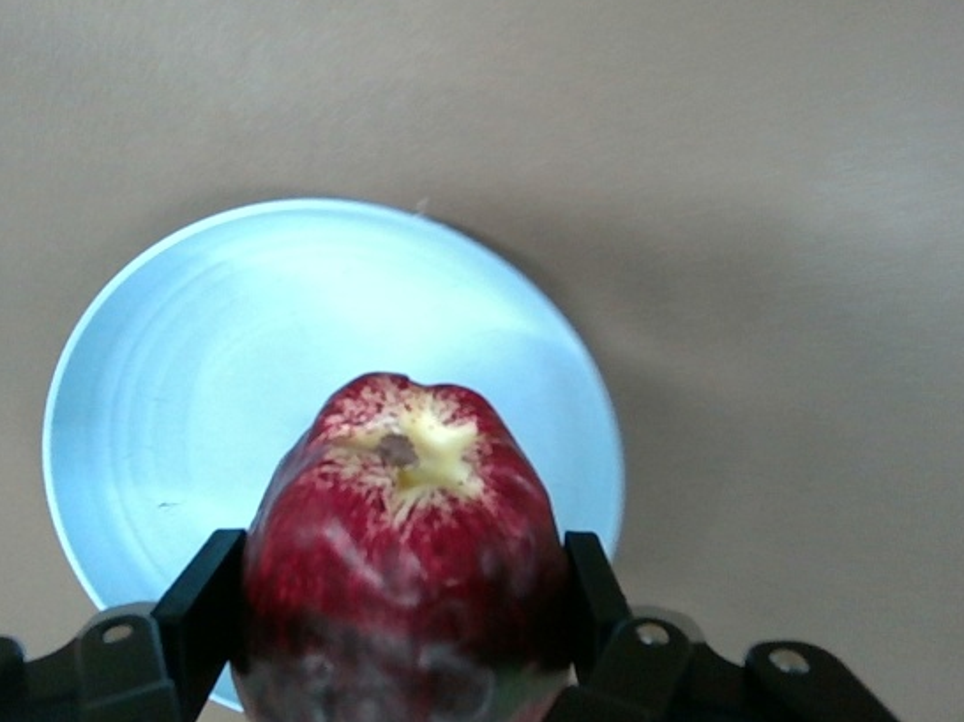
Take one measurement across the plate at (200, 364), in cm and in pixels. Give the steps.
Actual span ~ 18.3 cm
Edges: (44, 420), (591, 361)
Span in pixels = sqrt((591 - 44)**2 + (420 - 361)**2) = 550 px
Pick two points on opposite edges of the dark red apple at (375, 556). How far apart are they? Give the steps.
Actual span ~ 5.7 cm
Edges: (246, 556), (564, 556)
Span in pixels = 564 - 246 = 318 px
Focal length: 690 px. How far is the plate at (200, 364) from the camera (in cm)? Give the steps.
Depth = focal length * actual span / span in pixels = 690 * 18.3 / 550 = 23.0 cm
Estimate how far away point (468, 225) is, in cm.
23.4
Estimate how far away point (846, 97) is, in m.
0.221
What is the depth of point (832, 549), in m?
0.262
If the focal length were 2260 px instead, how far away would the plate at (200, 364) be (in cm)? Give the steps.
Depth = focal length * actual span / span in pixels = 2260 * 18.3 / 550 = 75.2 cm
